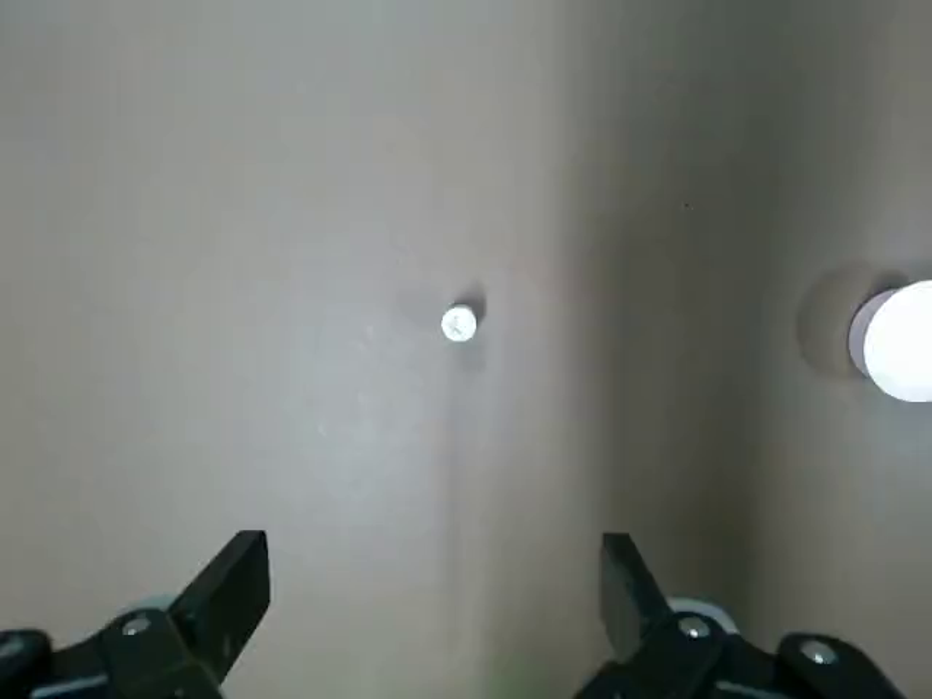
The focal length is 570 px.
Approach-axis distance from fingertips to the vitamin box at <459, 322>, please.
40.0 cm
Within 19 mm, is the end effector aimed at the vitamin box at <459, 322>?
no
